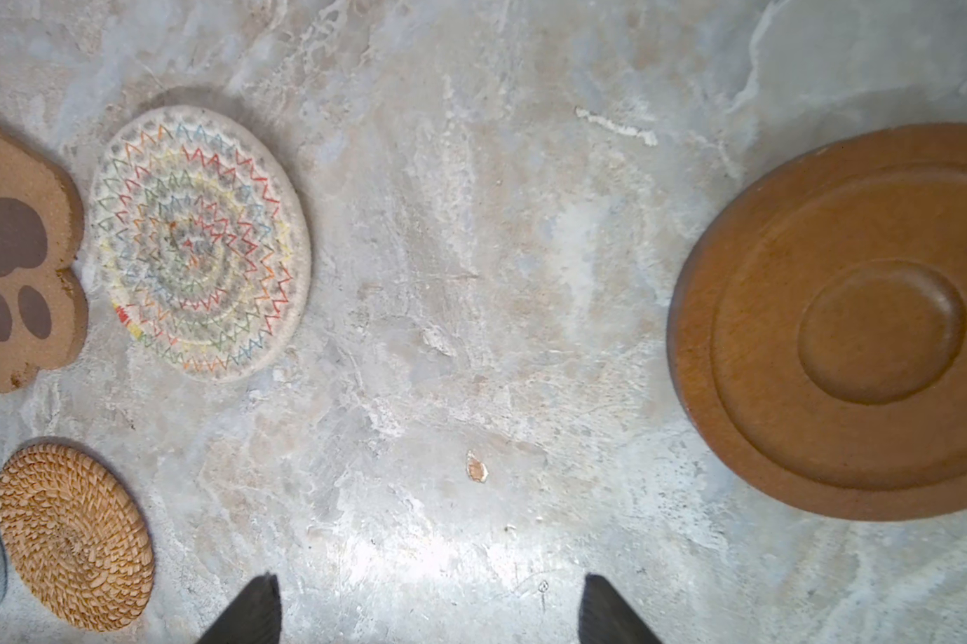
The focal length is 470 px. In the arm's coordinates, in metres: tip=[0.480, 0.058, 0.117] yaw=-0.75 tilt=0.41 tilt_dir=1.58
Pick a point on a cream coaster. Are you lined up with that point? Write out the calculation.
Cream coaster: pixel (200, 242)
Where the gripper would land: (484, 425)
Gap right in the picture: about -0.119 m
Gap up in the picture: about 0.068 m
Picture right, in the arm's axes = (cos(yaw), sin(yaw)) = (cos(-0.75), sin(-0.75)) = (0.732, -0.682)
Picture up, in the arm's axes = (-sin(yaw), cos(yaw)) = (0.682, 0.732)
Move = gap right * picture right + gap up * picture up = -0.119 * (0.732, -0.682) + 0.068 * (0.682, 0.732) = (-0.041, 0.131) m
New position = tip + move = (0.480, 0.058) + (-0.041, 0.131) = (0.439, 0.189) m
Distance to move = sqrt((-0.041)^2 + 0.131^2) = 0.137 m
Lined up (within 0.02 m)? 0.137 >= 0.02, so no
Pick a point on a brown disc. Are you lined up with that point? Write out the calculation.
Brown disc: pixel (890, 327)
Where the gripper would land: (484, 425)
Gap right in the picture: about 0.123 m
Gap up in the picture: about 0.043 m
Picture right, in the arm's axes = (cos(yaw), sin(yaw)) = (cos(-0.75), sin(-0.75)) = (0.732, -0.682)
Picture up, in the arm's axes = (-sin(yaw), cos(yaw)) = (0.682, 0.732)
Move = gap right * picture right + gap up * picture up = 0.123 * (0.732, -0.682) + 0.043 * (0.682, 0.732) = (0.119, -0.052) m
New position = tip + move = (0.480, 0.058) + (0.119, -0.052) = (0.599, 0.006) m
Distance to move = sqrt(0.119^2 + (-0.052)^2) = 0.130 m
Lined up (within 0.02 m)? 0.130 >= 0.02, so no
